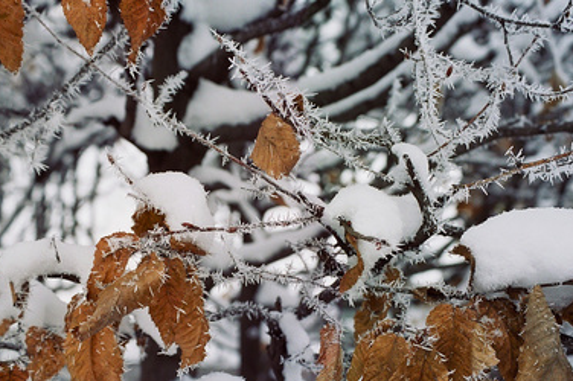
Query: Does a 3 cm opening suffice to grasp the clump of snow at pixel (375, 218) across its width? Reply YES or NO.
Result: NO
Query: What distance is the clump of snow at pixel (375, 218) from the camera at, in cm? Digits only.
Result: 35.4
Query: From the camera, how far is the dry brown leaf at pixel (541, 363), in cm? Digits only.
Result: 32.2
